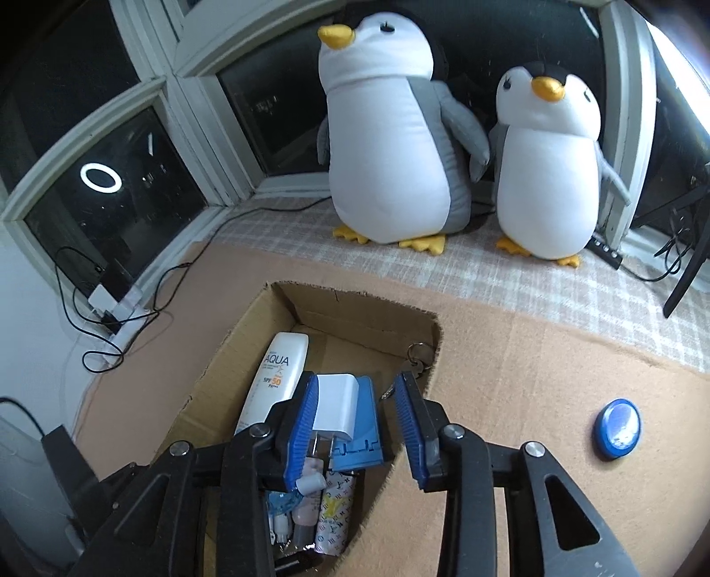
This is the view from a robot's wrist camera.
Could you estimate how far the larger penguin at [391, 133] is from the camera?
A. 0.135 meters B. 0.081 meters C. 0.049 meters D. 0.224 meters
Answer:
D.
Which is further into the scene, the checked cloth at [488, 280] or the smaller penguin at [548, 164]?
A. the checked cloth B. the smaller penguin
Answer:
A.
Is pixel [406, 278] in excess of 0.41 meters from the lens?
A. Yes B. No
Answer:
B.
Order pixel [380, 496] and pixel [315, 355] by distance to the camera: which is closest?
A. pixel [380, 496] B. pixel [315, 355]
Answer:
A.
What's the camera's distance to pixel [142, 436]?
A. 0.038 meters B. 0.071 meters C. 0.250 meters D. 0.134 meters
Answer:
C.
Depth of pixel [515, 284] from the viewer?
A. 0.381 meters B. 0.252 meters C. 0.578 meters
Answer:
B.
